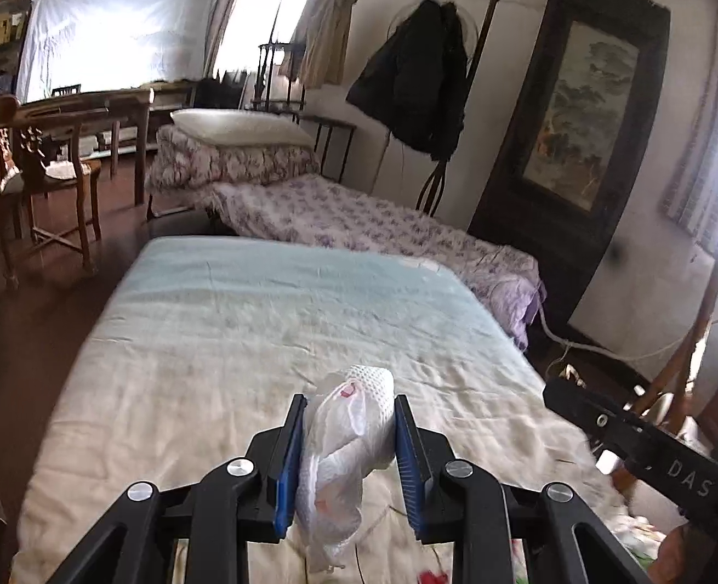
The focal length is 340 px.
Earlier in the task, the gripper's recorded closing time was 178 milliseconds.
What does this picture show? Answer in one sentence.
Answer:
It shows a two-jawed black gripper holding a crumpled white item in a bedroom with wooden furniture.
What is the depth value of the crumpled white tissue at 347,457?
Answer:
10.0 centimeters.
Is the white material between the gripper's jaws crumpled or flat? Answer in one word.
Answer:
Crumpled
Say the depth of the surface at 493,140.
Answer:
139.4 centimeters.
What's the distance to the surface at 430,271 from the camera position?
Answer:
53.3 centimeters.
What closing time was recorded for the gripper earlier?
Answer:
178 milliseconds
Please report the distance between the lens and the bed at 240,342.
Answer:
29.2 centimeters.
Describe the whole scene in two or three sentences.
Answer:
A black gripper holds a bunched-up piece of white material over a pale, quilted surface that looks like a bed. Behind it is another bed with a floral cover and a pillow, with a dark coat hanging by the wall and a dark wooden panel with a picture on it to the right. Wooden furniture stands on the left, and bright light comes in through the windows at the back.
